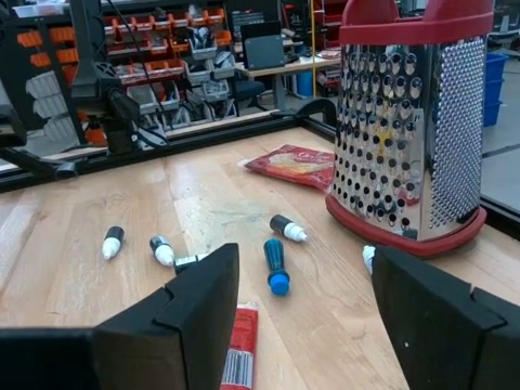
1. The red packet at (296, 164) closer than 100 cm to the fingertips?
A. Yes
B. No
A
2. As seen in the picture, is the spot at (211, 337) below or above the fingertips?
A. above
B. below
B
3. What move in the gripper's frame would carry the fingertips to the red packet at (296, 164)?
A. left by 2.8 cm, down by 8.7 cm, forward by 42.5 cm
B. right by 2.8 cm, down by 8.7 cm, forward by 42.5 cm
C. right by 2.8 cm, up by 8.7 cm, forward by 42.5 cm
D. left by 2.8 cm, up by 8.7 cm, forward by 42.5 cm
B
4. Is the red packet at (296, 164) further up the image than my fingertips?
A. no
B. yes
B
